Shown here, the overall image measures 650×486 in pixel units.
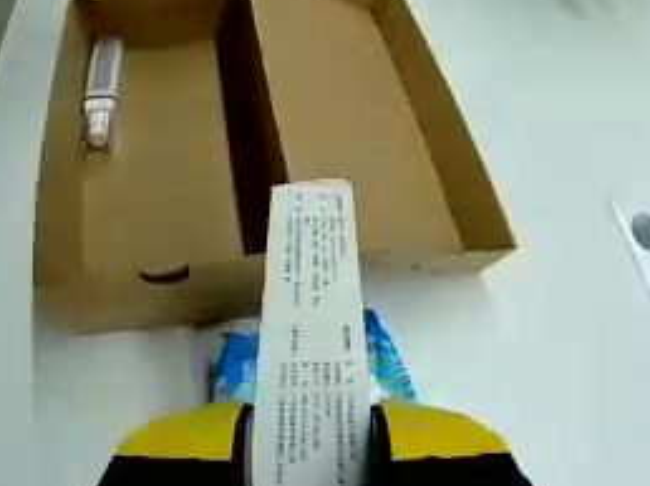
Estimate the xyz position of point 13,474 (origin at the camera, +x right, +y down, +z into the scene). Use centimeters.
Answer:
(-20.2, 16.1, 28.6)

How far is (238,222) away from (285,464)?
297mm

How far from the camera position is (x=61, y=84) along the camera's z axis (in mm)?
346

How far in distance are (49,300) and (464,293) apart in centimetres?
28.4

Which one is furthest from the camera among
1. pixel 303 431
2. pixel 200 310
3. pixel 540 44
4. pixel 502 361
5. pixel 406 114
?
pixel 540 44

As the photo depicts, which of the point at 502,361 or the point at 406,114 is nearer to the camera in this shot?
the point at 502,361

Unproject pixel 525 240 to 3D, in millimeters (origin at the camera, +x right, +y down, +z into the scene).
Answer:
(163, 1, 414)

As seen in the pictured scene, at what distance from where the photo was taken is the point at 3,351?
0.324 metres

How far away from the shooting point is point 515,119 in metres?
0.477

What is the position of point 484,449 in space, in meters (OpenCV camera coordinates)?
(0.029, 0.039, 0.090)

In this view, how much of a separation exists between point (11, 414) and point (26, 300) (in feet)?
0.281

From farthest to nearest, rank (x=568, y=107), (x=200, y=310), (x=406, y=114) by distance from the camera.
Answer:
(x=568, y=107) → (x=406, y=114) → (x=200, y=310)

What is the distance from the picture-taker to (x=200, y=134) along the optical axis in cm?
42.7

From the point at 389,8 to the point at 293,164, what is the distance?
0.253 metres

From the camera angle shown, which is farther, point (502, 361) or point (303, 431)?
point (502, 361)

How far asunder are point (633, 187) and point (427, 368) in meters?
0.283

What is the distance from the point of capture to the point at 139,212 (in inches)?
15.20

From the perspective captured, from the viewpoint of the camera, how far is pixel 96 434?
30.9 centimetres

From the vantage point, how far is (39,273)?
0.270 m

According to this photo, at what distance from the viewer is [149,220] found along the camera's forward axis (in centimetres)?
38.5

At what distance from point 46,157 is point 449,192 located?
294 millimetres

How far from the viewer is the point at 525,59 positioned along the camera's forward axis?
52.5 centimetres

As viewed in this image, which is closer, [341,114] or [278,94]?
[278,94]
